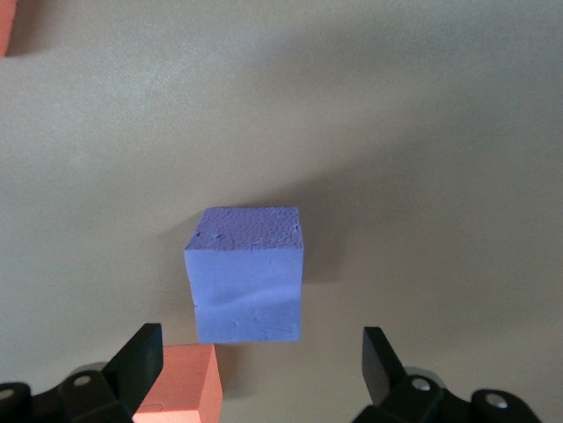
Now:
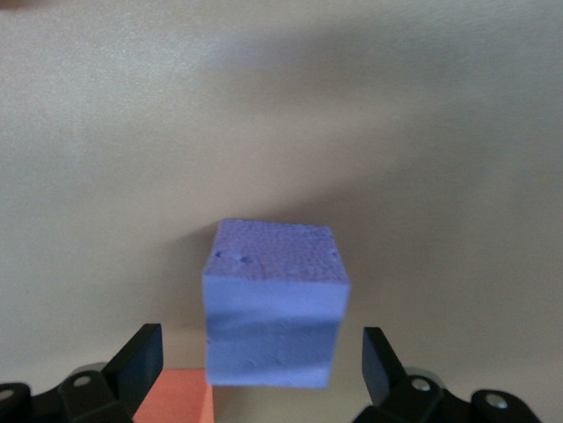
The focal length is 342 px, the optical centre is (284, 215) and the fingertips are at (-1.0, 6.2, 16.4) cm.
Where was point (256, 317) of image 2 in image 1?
[232, 282]
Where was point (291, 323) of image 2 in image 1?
[260, 285]
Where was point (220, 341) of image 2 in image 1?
[205, 305]
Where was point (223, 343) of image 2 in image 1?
[207, 306]
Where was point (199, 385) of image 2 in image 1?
[203, 356]
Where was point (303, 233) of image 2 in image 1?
[273, 213]
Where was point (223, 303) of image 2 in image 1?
[202, 272]
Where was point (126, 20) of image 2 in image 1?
[108, 53]
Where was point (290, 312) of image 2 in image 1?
[258, 275]
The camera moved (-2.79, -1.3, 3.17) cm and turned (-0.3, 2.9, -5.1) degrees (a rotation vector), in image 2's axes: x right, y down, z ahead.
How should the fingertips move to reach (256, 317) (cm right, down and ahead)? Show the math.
In image 1: (232, 282)
Lens distortion: small
With the camera's turn undone = (232, 282) rotated by (0.3, -2.9, 5.1) degrees = (208, 275)
Disparity in x = 208 - 256 = -48 px
Pixels from centre = 208 - 284 = -76 px
Depth = (focal length · move right - pixels from centre · move ahead) / disparity = (342 · (-2.79) - (-76) · 3.17) / (-48) = (-954.18 - (-240.92)) / (-48) = -713.26 / (-48) = 14.9 cm
Right of the camera = (x - centre x) · depth / focal length = (256 - 284) · 14.9 / 342 = -1.2 cm
Down from the camera = (y - centre y) · depth / focal length = (317 - 215) · 14.9 / 342 = 4.4 cm
Offset = (right, down, depth) - fingertips = (-1.2, 4.4, 14.9) - (-1.0, 6.2, 16.4) = (-0.2, -1.8, -1.5) cm
Between the fingers? no
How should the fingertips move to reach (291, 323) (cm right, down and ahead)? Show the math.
In image 1: (260, 285)
Lens distortion: small
With the camera's turn undone = (260, 285) rotated by (0.3, -2.9, 5.1) degrees = (236, 280)
Disparity in x = 236 - 291 = -55 px
Pixels from centre = 236 - 284 = -48 px
Depth = (focal length · move right - pixels from centre · move ahead) / disparity = (342 · (-2.79) - (-48) · 3.17) / (-55) = (-954.18 - (-152.16)) / (-55) = -802.02 / (-55) = 14.6 cm
Right of the camera = (x - centre x) · depth / focal length = (291 - 284) · 14.6 / 342 = 0.3 cm
Down from the camera = (y - centre y) · depth / focal length = (323 - 215) · 14.6 / 342 = 4.6 cm
Offset = (right, down, depth) - fingertips = (0.3, 4.6, 14.6) - (-1.0, 6.2, 16.4) = (1.3, -1.6, -1.8) cm
Between the fingers? maybe
